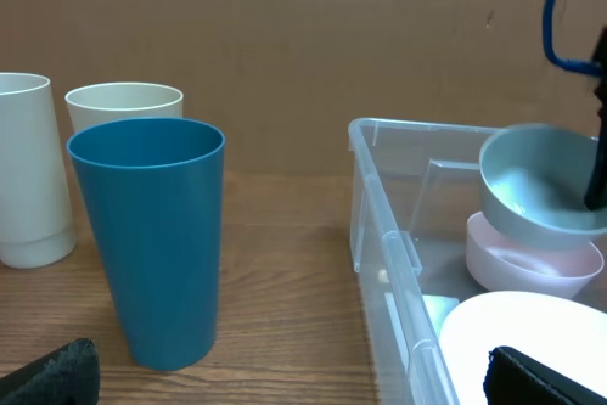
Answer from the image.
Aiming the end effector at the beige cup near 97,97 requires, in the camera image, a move up.
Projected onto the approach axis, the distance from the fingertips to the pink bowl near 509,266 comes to 8.8 in.
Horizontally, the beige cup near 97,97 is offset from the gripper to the left.
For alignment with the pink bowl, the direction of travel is right.
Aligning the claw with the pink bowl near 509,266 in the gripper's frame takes 7.5 in right and 4.7 in down.
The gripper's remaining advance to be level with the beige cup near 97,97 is 10.7 in.
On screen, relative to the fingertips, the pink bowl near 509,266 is higher.
